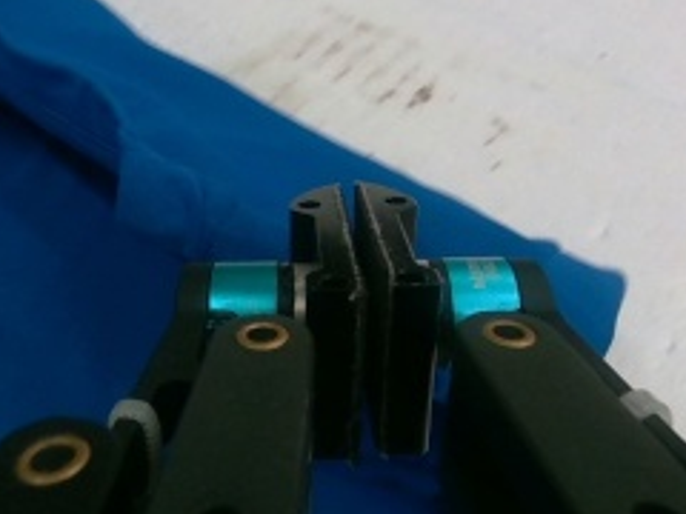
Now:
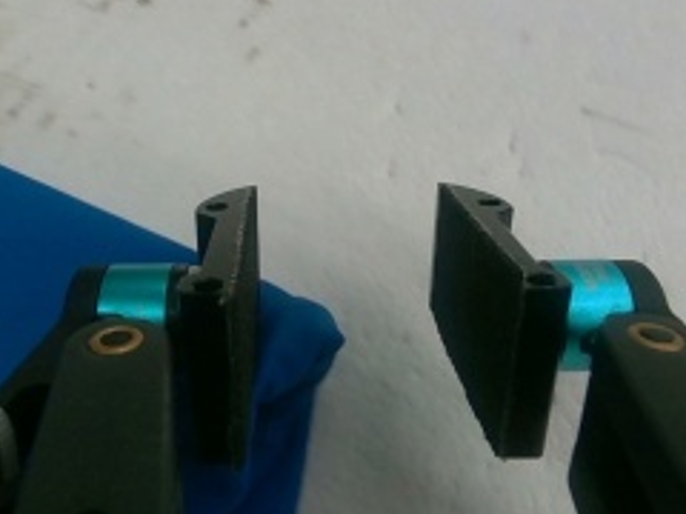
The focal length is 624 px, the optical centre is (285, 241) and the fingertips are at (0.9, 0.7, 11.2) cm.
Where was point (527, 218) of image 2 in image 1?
out of view
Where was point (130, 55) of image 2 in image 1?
[401, 141]
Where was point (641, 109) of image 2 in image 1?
out of view
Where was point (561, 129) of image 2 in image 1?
out of view
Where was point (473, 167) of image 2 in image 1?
[661, 289]
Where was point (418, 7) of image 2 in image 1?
[625, 163]
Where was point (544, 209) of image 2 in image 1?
out of view
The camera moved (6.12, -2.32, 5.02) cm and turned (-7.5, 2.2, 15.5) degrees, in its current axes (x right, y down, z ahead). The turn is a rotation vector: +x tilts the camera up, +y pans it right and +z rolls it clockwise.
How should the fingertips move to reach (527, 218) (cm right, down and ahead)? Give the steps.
In image 1: out of view, so can't triangulate
Estimated depth ~ 13.3 cm
Right of the camera = (x - centre x) * depth / focal length = (527 - 285) * 13.3 / 624 = 5.2 cm
Down from the camera = (y - centre y) * depth / focal length = (218 - 241) * 13.3 / 624 = -0.5 cm
Offset = (right, down, depth) - fingertips = (5.2, -0.5, 13.3) - (0.9, 0.7, 11.2) = (4.3, -1.2, 2.1) cm
Between the fingers? no
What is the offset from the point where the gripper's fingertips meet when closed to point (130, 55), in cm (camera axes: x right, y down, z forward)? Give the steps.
In image 1: (401, 141)
Lens distortion: small
Corrected for the turn = (401, 141) rotated by (7.5, -2.2, -15.5) degrees = (337, 31)
Shift in x = 337 - 130 = 207 px
Pixels from centre = 337 - 285 = 52 px
Depth = (focal length * move right - pixels from centre * move ahead) / shift = (624 * 6.12 - 52 * 5.02) / 207 = (3818.88 - 261.04) / 207 = 3557.84 / 207 = 17.2 cm
Right of the camera = (x - centre x) * depth / focal length = (130 - 285) * 17.2 / 624 = -4.3 cm
Down from the camera = (y - centre y) * depth / focal length = (55 - 241) * 17.2 / 624 = -5.1 cm
Offset = (right, down, depth) - fingertips = (-4.3, -5.1, 17.2) - (0.9, 0.7, 11.2) = (-5.2, -5.8, 6.0) cm
Between the fingers? no
